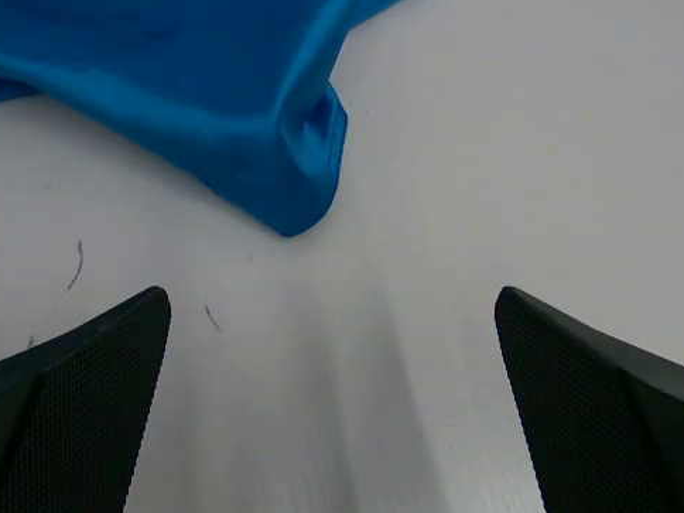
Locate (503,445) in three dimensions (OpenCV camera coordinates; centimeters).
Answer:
(5.9, 6.9, 20.5)

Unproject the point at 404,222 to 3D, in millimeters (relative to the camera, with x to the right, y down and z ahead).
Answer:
(27, -15, 242)

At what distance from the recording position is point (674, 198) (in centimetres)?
27.7

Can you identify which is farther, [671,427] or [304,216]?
[304,216]

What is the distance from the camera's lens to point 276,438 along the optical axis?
192 mm

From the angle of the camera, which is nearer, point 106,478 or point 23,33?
point 106,478

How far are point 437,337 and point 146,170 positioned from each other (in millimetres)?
138

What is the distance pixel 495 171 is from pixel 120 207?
169 mm

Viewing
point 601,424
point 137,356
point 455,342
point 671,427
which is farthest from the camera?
point 455,342

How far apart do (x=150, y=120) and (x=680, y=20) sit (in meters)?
0.345

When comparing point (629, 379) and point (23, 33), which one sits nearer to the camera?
point (629, 379)

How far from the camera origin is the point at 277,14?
0.212m

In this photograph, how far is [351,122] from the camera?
26.3 cm

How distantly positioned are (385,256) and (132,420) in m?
0.130

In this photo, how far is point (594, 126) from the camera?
0.955ft

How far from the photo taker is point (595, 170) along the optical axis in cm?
27.6

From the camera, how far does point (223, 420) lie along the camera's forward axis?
0.192 metres

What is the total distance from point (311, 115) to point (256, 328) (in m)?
0.095

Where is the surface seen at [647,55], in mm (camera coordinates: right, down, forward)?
(186, -122, 329)

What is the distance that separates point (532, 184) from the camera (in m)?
0.265

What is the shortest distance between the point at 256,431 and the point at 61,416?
0.104 m

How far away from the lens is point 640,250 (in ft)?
0.844

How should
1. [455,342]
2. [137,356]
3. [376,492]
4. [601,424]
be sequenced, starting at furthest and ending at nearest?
[455,342] → [376,492] → [137,356] → [601,424]
